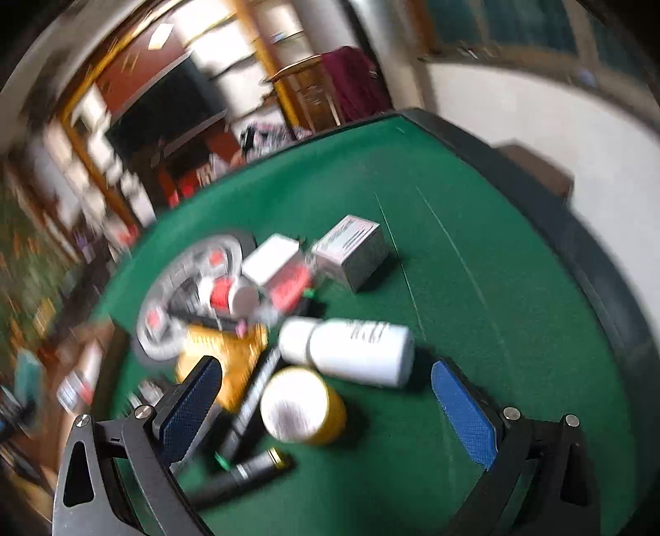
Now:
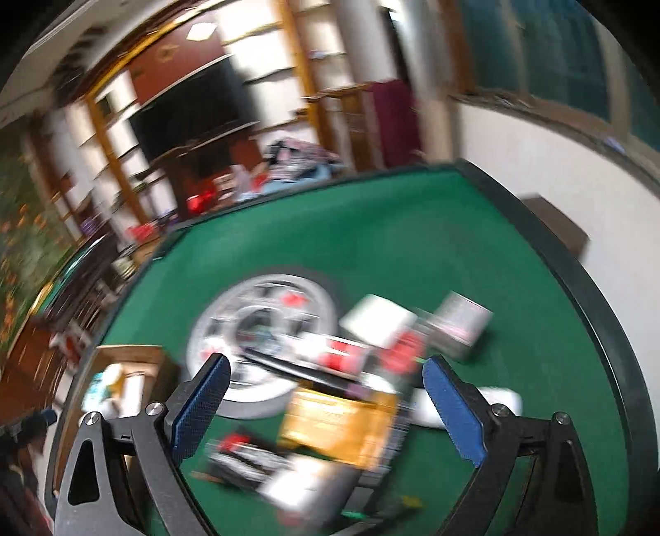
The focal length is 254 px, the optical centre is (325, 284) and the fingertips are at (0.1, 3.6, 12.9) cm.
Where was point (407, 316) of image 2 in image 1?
[297, 250]
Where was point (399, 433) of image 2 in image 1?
[268, 367]
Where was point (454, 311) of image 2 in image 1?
[339, 233]
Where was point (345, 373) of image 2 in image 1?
[228, 313]
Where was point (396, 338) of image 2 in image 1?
[284, 273]
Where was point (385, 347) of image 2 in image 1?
[271, 284]
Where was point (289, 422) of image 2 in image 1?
[178, 362]
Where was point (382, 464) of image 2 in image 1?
[249, 403]
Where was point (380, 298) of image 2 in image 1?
[274, 237]
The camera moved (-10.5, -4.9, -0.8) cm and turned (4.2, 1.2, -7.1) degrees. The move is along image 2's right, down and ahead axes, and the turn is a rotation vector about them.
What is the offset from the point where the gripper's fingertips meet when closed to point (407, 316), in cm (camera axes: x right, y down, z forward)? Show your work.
Match in image 1: (297, 250)
Lens distortion: small
Without the rotation = (297, 250) rotated by (-4.2, -1.2, 7.1) degrees = (295, 265)
Parallax in x = 295 − 407 = -112 px
Pixels from centre = 295 − 325 = -30 px
Depth = (focal length × move right − pixels from centre × move ahead) / parallax = (254 × (-10.5) − (-30) × (-0.8)) / (-112) = (-2667 − 24) / (-112) = -2691 / (-112) = 24.0 cm
Right of the camera ≈ 8.0 cm
Down from the camera ≈ 3.1 cm
From the fingertips = (right, down, depth) − fingertips = (8.0, 3.1, 24.0) − (0.1, 3.6, 12.9) = (7.9, -0.5, 11.1) cm
Between the fingers? no
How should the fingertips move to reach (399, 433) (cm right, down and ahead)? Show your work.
Match in image 1: (268, 367)
Lens distortion: too large to triangulate
Estimated depth ≈ 16.6 cm
Right of the camera ≈ 5.7 cm
Down from the camera ≈ 11.5 cm
From the fingertips = (right, down, depth) − fingertips = (5.7, 11.5, 16.6) − (0.1, 3.6, 12.9) = (5.6, 7.9, 3.7) cm
Between the fingers? no
